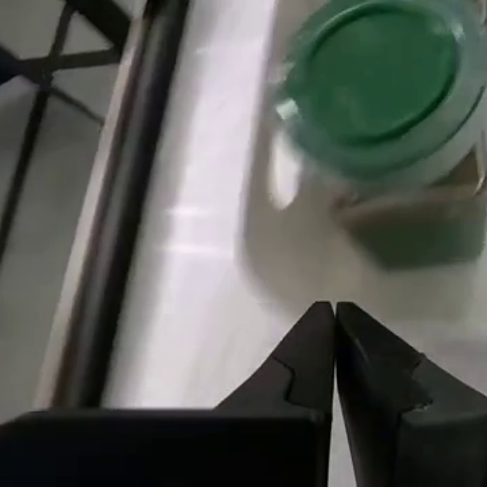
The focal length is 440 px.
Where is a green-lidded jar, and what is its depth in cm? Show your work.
Location: (382, 106)
Opposite edges: (277, 98), (483, 98)
Size in the image = 483 - 277 = 206 px
True size ≈ 3.9 cm
Depth = focal length * true size / size in the image = 440 * 3.9 / 206 = 8.3 cm
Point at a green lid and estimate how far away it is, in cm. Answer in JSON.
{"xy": [376, 75], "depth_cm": 8.2}
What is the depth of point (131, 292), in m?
0.229
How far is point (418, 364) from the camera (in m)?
0.073
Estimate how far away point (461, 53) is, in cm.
7.8
